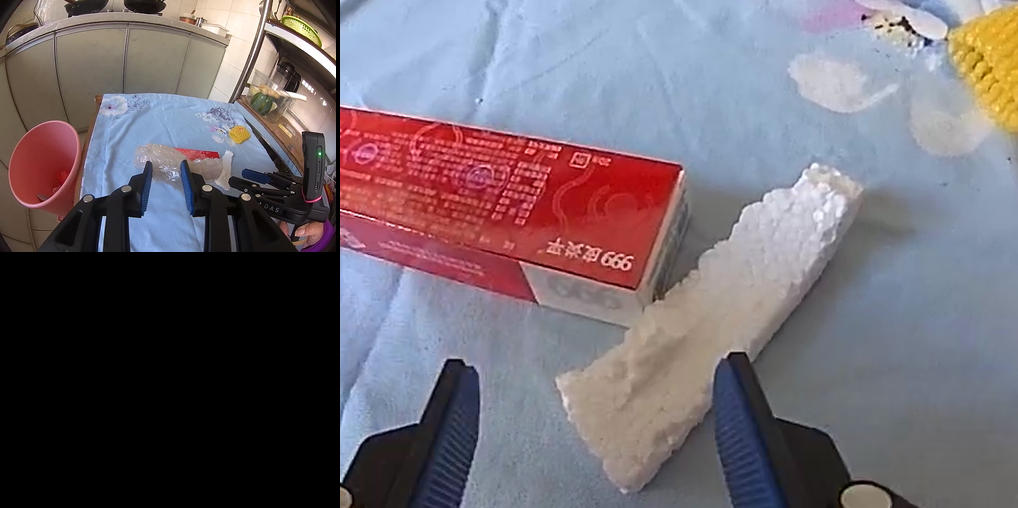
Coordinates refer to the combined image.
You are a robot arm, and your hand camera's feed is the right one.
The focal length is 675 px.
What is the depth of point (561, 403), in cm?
17.2
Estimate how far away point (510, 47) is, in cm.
26.3
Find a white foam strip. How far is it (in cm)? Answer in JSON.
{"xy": [702, 334], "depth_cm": 16.3}
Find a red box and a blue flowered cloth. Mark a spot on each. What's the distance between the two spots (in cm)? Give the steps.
Red box: pixel (484, 208), depth ≈ 18.7 cm
Blue flowered cloth: pixel (976, 356), depth ≈ 15.4 cm
Offset in the image plane ≈ 13.7 cm
Depth offset = 18.7 − 15.4 = 3.3 cm
Straight-line distance = √(offset in the image plane² + depth offset²) = √(13.7² + 3.3²) = 14.1 cm
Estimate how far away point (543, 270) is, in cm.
17.4
